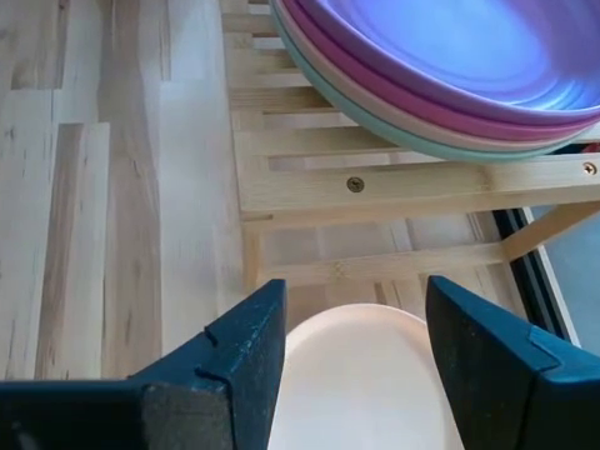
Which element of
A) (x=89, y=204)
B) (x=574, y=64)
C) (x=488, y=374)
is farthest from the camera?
(x=89, y=204)

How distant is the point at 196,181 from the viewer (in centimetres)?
37.7

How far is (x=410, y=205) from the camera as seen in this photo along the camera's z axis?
205 millimetres

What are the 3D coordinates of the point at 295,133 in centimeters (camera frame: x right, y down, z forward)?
(-0.2, -4.7, 20.7)

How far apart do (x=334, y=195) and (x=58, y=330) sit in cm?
25.1

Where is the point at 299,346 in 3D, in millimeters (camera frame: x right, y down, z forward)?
(0, 99, 330)

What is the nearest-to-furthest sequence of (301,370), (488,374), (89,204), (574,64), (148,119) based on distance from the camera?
(488,374)
(574,64)
(301,370)
(89,204)
(148,119)

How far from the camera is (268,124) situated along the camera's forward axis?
0.692 ft

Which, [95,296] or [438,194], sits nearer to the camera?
[438,194]

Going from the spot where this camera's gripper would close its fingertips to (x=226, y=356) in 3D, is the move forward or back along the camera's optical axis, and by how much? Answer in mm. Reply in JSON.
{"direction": "back", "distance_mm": 44}

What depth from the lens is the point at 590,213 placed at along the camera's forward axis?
0.27 m

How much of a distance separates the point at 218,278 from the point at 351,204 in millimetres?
185

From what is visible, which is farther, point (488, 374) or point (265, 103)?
point (265, 103)

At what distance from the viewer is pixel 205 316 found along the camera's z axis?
331 mm

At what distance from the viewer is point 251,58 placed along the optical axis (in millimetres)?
223

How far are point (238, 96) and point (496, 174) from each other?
14.3cm

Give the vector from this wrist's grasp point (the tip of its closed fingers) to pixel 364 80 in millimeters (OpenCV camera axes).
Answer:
(10, -75, 49)

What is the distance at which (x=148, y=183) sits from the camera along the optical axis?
370mm

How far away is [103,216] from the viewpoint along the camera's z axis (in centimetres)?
35.3

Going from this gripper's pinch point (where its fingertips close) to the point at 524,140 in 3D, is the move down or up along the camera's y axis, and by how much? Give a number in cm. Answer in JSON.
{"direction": "up", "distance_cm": 5.3}

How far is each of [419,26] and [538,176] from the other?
0.10m

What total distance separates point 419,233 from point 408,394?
0.14m

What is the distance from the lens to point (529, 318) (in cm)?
36.2

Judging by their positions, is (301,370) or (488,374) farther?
(301,370)

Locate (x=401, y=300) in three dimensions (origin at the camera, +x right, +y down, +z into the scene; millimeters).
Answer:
(91, 67, 357)

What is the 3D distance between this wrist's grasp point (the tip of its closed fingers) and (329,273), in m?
0.25

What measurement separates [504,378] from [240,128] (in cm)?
16.9
